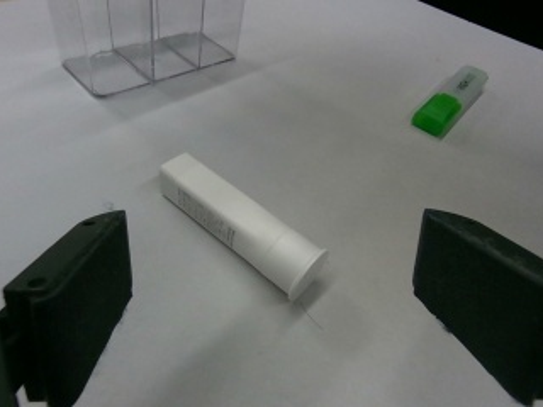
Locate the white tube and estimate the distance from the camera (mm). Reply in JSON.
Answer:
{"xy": [241, 224], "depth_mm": 160}

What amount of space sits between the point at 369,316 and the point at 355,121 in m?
0.16

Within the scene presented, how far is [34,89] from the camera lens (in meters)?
0.23

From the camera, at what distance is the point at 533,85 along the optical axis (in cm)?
38.3

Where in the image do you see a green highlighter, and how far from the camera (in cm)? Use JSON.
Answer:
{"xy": [448, 102], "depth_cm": 29.0}

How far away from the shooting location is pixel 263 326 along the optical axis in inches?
5.99

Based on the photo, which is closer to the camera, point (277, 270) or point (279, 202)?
point (277, 270)

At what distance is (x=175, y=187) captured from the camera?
0.18 metres

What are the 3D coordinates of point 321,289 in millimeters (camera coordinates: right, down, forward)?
(23, 39, 171)

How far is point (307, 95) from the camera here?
28.8 cm

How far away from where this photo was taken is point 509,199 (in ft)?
0.81

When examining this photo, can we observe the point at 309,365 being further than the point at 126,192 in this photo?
No

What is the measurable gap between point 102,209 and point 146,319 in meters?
0.06

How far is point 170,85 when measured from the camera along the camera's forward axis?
0.860 ft

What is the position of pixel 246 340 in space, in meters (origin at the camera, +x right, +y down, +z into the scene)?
(-0.010, 0.055, 0.146)

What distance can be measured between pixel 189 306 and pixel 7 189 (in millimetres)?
111

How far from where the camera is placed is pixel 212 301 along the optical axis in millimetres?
155

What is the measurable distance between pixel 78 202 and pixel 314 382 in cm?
13.6

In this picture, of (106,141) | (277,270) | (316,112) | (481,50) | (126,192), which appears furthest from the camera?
(481,50)
